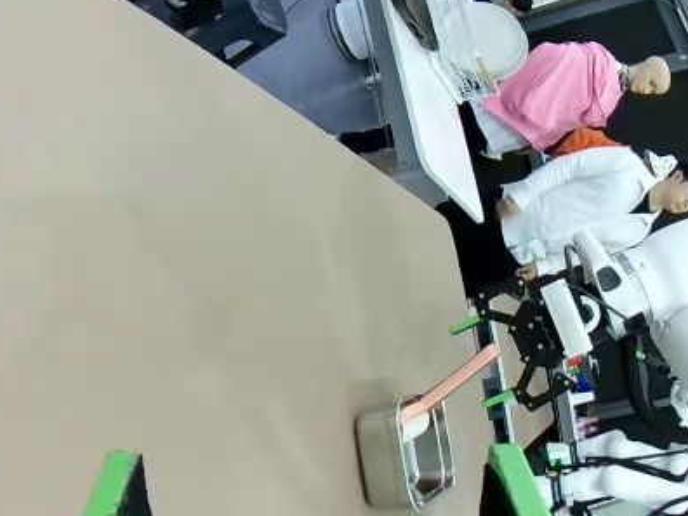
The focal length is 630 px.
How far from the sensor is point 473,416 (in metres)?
1.148

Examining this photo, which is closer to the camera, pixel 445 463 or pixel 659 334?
pixel 659 334

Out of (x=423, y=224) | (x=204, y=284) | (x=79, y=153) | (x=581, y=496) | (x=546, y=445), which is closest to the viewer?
(x=79, y=153)

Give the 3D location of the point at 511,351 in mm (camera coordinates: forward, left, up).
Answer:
(2357, -649, -356)

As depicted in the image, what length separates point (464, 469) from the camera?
1.017m

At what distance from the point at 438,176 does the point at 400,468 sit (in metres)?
0.924

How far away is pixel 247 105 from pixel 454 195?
1021 millimetres

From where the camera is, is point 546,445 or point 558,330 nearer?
point 558,330

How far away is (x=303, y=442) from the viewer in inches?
22.30

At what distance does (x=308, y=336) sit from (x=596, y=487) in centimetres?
179.9

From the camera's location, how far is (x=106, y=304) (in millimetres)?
385

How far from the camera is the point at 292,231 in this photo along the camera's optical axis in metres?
0.655

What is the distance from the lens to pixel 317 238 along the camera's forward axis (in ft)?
2.310

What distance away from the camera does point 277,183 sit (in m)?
0.649

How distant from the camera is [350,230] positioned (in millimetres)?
797

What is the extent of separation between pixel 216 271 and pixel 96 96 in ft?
0.565

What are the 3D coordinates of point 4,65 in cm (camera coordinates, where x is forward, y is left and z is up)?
(34.6, 21.2, 12.5)

